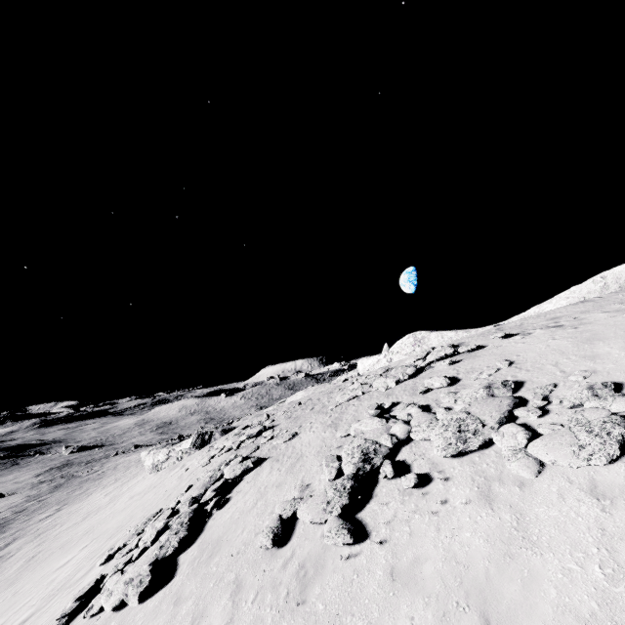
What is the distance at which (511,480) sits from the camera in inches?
285

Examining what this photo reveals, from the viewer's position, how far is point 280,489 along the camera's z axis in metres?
11.6

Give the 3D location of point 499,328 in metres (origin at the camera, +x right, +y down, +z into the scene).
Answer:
(11.01, 0.95, 18.41)

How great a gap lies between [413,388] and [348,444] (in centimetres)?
476

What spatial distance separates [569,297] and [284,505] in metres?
20.5

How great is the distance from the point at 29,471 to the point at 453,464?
10195 cm

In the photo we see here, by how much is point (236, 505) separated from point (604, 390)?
12500 millimetres

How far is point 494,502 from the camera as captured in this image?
6.93 metres

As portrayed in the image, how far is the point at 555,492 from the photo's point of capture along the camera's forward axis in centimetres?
650

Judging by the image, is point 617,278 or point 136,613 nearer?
point 136,613

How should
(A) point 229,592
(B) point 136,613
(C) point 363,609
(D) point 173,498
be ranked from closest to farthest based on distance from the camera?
(C) point 363,609 → (A) point 229,592 → (B) point 136,613 → (D) point 173,498

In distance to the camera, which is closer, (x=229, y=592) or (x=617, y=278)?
(x=229, y=592)

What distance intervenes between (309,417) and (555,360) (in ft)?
42.0

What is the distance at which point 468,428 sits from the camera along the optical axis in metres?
8.97

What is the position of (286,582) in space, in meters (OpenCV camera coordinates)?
(-0.62, 6.50, 7.53)

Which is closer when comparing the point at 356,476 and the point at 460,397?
the point at 356,476

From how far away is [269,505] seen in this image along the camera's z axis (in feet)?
36.0

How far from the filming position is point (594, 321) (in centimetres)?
1220

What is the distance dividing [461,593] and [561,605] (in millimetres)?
1493

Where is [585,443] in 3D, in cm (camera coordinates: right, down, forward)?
(603, 290, 690)

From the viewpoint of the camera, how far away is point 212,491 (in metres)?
13.6

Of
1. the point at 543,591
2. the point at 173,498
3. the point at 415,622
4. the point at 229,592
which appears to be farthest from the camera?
the point at 173,498

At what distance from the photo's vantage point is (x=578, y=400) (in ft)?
26.7
